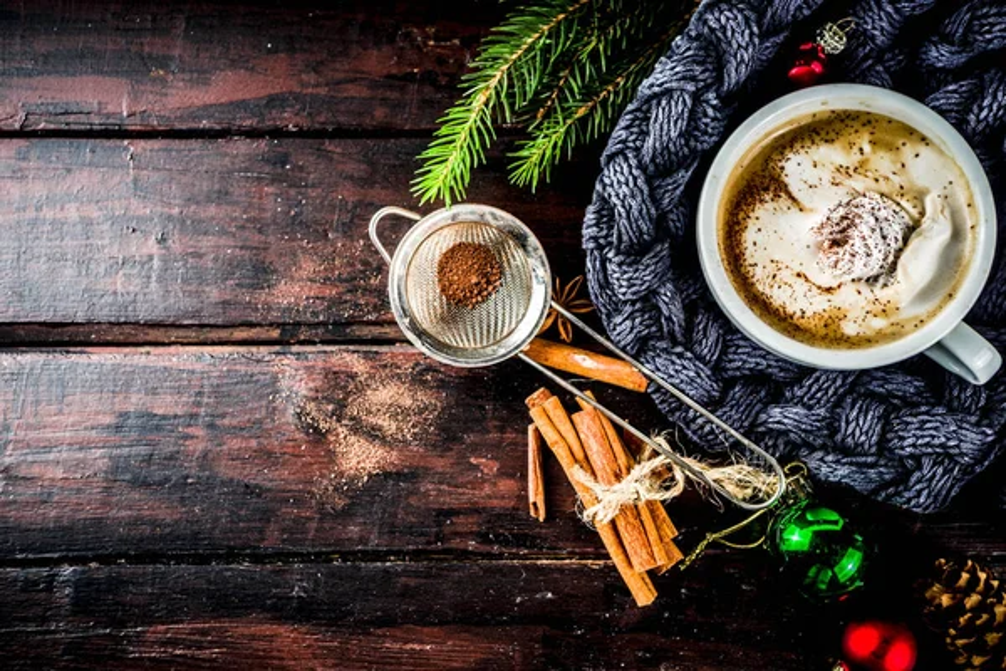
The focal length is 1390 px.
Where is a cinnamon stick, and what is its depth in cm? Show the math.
Pixel: (587, 497)
Opposite edges: (528, 400), (648, 604)
Size in the image = √((648 − 528)² + (604 − 400)²) = 237 px
Physical size ≈ 8.9 cm
Depth = focal length × physical size ÷ size in the image = 1390 × 8.9 ÷ 237 = 52.2 cm
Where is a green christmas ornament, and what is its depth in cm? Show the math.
Pixel: (803, 540)
Opposite edges: (708, 534), (864, 566)
Size in the image = √((864 − 708)² + (566 − 534)²) = 159 px
Physical size ≈ 5.7 cm
Depth = focal length × physical size ÷ size in the image = 1390 × 5.7 ÷ 159 = 49.8 cm
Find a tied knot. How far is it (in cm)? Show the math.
Pixel: (673, 482)
Opposite edges: (591, 490), (773, 473)
Size in the image = √((773 − 591)² + (490 − 473)²) = 183 px
Physical size ≈ 6.8 cm
Depth = focal length × physical size ÷ size in the image = 1390 × 6.8 ÷ 183 = 51.7 cm
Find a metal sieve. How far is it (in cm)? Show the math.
Pixel: (507, 311)
Opposite edges: (373, 220), (778, 495)
Size in the image = √((778 − 373)² + (495 − 220)²) = 490 px
Physical size ≈ 18.3 cm
Depth = focal length × physical size ÷ size in the image = 1390 × 18.3 ÷ 490 = 51.9 cm
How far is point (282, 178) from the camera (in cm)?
53.0
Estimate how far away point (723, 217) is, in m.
0.494
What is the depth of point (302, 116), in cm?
53.0
